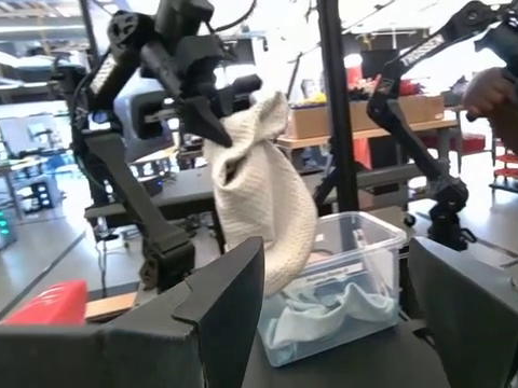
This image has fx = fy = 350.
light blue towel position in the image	(327, 313)
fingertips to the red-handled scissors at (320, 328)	red-handled scissors not visible
